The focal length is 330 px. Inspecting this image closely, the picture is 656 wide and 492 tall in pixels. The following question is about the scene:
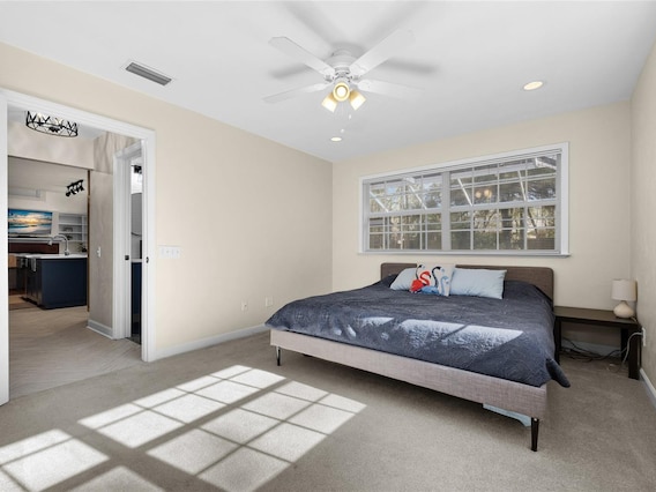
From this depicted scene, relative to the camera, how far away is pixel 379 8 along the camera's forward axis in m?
1.94

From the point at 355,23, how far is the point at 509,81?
1.54 meters

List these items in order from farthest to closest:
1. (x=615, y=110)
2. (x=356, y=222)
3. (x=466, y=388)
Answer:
(x=356, y=222) > (x=615, y=110) > (x=466, y=388)

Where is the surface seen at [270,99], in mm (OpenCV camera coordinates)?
(-443, -1135, 2543)

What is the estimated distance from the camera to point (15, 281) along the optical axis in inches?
294

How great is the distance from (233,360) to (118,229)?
88.5 inches

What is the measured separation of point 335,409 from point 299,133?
3.15 metres

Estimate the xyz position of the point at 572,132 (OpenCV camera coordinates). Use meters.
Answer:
(2.56, -1.19, 3.39)

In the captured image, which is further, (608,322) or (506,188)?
(506,188)

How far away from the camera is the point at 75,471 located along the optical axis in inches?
61.2

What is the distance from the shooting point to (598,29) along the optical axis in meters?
2.08

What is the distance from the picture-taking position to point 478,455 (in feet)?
5.49

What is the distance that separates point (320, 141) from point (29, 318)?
16.3 feet

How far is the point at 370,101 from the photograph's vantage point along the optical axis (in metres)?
3.16

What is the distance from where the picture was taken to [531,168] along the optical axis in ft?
12.1

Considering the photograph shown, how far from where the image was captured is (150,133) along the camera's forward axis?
307 cm

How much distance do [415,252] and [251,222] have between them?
2.23 metres

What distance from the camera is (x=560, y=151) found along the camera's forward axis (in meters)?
3.46

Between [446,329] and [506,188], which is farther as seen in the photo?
[506,188]

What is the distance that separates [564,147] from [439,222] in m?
1.56

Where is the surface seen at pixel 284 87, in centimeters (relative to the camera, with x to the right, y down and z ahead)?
(-38, -140, 288)

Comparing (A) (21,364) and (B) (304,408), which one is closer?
(B) (304,408)

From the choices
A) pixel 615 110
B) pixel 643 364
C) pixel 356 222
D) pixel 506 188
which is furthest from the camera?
pixel 356 222
